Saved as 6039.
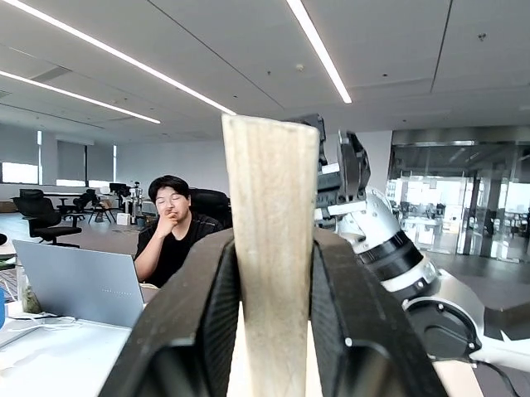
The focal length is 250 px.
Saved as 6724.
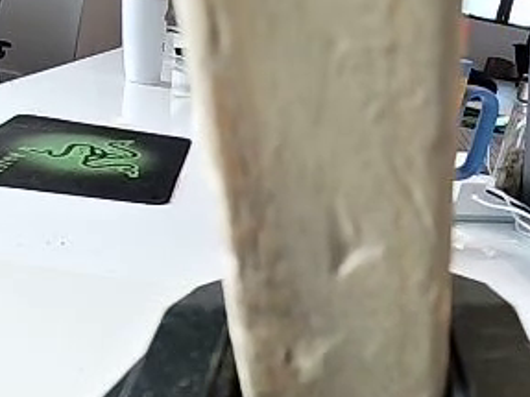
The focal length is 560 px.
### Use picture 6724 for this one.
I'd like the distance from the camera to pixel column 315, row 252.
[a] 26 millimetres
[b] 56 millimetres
[b]

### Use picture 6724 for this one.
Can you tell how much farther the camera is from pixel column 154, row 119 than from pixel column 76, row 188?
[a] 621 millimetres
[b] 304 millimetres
[b]

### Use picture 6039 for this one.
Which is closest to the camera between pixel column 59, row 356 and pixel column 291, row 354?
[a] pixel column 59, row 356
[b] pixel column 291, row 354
[b]

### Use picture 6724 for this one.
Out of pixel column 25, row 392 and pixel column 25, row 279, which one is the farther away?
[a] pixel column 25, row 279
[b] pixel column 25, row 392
[a]

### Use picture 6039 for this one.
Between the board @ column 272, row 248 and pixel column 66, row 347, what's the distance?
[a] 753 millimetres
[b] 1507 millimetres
[a]

